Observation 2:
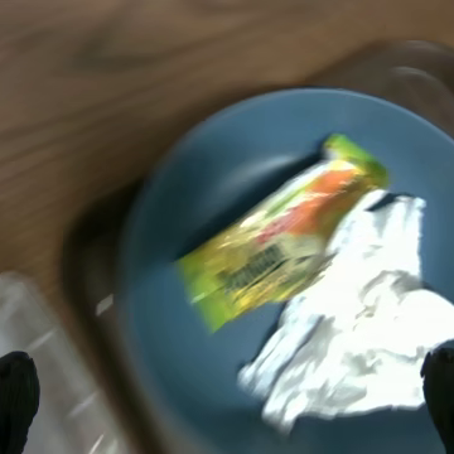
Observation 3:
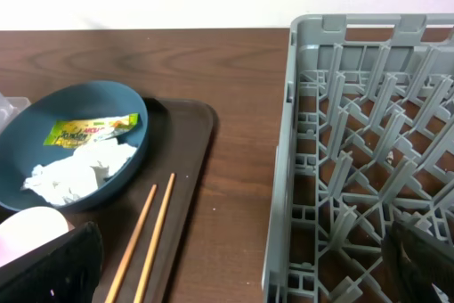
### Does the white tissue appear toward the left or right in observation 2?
right

